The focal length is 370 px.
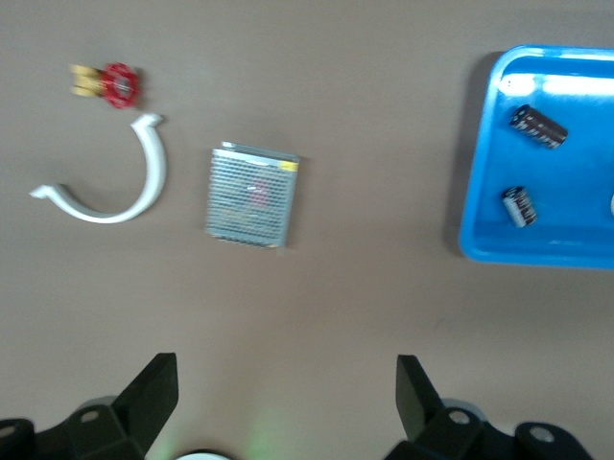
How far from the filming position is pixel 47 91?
1.535ft

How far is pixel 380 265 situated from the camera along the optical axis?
534 mm

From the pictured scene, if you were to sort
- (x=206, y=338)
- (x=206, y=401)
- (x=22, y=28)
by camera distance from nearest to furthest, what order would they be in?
(x=22, y=28) < (x=206, y=338) < (x=206, y=401)

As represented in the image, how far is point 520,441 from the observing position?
0.311ft

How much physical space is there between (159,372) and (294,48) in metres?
0.419

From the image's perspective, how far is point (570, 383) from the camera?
59.2 centimetres

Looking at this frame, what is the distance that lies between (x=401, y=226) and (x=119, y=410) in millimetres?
447

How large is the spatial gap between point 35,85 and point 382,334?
0.582 meters

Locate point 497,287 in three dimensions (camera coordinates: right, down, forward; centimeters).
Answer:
(27.4, 7.8, 54.1)

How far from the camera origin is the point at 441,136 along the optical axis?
47.7 cm

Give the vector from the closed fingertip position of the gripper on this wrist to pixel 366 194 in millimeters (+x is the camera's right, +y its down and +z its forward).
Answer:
(86, -116, 338)

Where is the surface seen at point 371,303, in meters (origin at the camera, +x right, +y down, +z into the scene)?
(0.092, 0.103, 0.553)

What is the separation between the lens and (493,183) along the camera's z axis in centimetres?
49.3

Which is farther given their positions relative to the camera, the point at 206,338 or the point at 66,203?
the point at 206,338

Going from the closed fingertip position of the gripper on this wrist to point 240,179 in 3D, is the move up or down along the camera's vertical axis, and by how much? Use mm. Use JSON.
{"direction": "up", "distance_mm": 130}

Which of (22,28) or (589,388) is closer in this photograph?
(22,28)

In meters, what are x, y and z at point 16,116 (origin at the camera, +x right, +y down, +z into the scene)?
(-0.380, -0.153, 0.478)

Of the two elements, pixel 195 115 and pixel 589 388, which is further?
pixel 589 388

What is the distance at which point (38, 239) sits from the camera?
0.531 metres

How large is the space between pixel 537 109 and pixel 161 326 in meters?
0.606

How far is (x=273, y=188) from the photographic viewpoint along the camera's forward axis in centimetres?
46.2

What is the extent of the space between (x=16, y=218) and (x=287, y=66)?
43.4cm

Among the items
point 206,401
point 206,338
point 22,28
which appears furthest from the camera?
point 206,401

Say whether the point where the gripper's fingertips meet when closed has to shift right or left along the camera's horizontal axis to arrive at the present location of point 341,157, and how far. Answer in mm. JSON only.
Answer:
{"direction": "right", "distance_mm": 51}

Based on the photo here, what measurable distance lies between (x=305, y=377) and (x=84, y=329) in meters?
0.355

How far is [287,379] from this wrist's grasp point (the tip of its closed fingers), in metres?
0.468

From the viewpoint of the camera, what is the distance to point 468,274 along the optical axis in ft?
1.759
